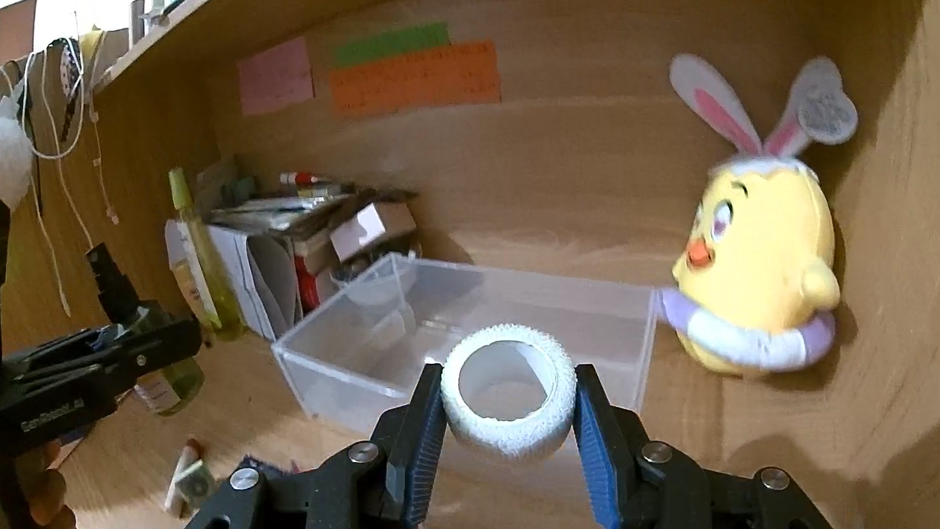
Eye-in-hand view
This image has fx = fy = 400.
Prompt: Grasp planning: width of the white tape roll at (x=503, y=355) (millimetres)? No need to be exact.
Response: 35

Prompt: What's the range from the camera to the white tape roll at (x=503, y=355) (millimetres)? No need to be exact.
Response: 122

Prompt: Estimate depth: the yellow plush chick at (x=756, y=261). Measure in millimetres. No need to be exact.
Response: 234

